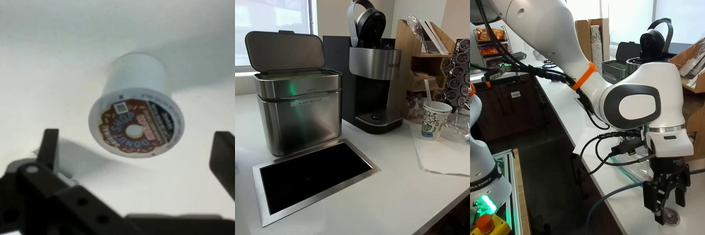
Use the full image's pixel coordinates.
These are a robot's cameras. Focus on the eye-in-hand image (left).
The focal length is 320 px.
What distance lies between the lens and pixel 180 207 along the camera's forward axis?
285 mm

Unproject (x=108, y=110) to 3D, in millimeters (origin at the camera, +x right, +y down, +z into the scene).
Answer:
(-5, -3, 162)

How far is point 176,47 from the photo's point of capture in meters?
0.190

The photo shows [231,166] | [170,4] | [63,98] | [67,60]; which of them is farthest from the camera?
[63,98]

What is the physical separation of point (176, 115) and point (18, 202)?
8.7 centimetres

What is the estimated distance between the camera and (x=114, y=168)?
0.263m

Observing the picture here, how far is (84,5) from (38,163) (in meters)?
0.099

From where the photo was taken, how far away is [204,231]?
0.310 feet

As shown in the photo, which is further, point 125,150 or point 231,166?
point 125,150

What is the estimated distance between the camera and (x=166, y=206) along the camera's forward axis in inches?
11.26

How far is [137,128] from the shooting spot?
0.166 metres

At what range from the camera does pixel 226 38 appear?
0.604 feet

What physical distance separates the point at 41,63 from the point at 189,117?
10.4cm

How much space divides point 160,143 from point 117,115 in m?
0.029

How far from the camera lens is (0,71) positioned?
210mm

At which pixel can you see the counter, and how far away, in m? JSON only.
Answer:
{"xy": [55, 4], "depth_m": 0.177}

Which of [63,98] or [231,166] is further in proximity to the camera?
[63,98]

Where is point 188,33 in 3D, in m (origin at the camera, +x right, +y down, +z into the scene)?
(0.039, -0.047, 0.184)

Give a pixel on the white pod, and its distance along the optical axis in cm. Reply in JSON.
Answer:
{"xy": [137, 104], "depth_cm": 15.7}
